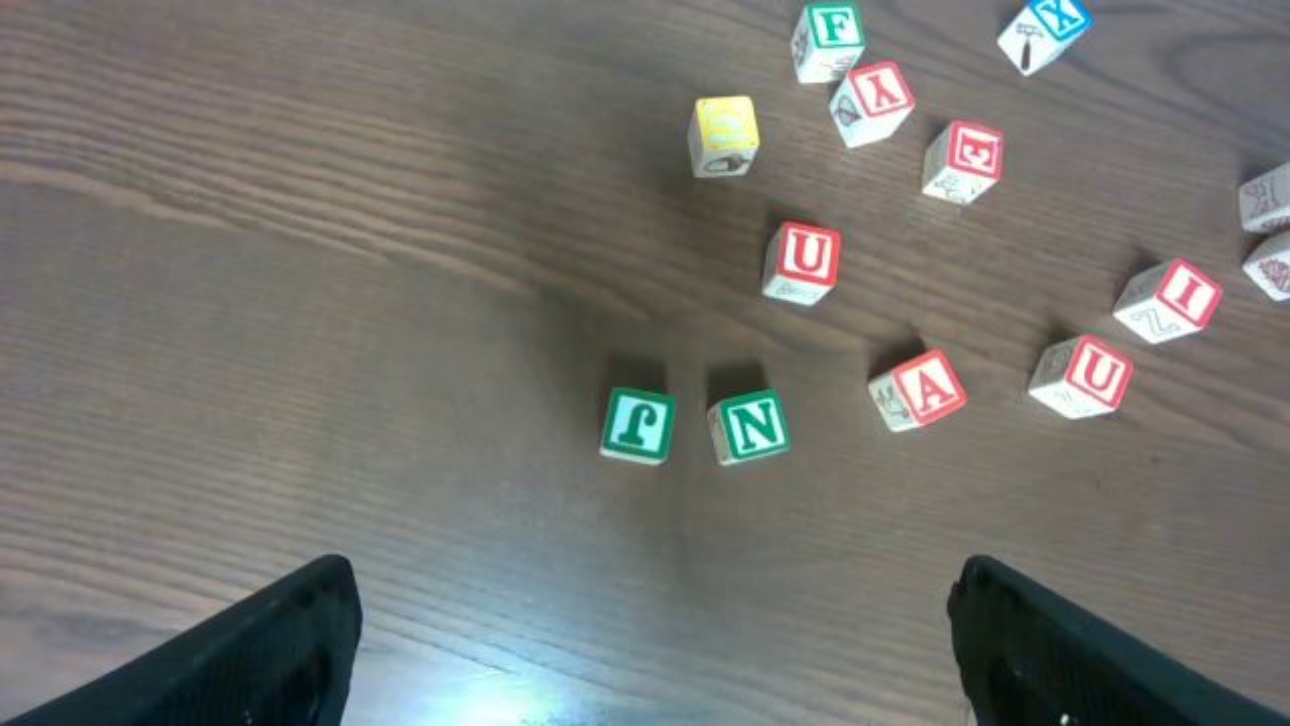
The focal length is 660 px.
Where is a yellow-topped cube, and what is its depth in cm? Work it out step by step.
Location: (722, 134)
Edges: (724, 97), (724, 174)
Size in pixels = 174 - 97 = 77 px
True size ~ 3.9 cm
Depth = focal length * true size / size in pixels = 660 * 3.9 / 77 = 33.4 cm
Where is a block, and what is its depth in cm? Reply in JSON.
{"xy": [1166, 303], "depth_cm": 34.5}
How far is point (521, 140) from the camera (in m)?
0.365
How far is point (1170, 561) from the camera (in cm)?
34.4
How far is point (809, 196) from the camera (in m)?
0.374
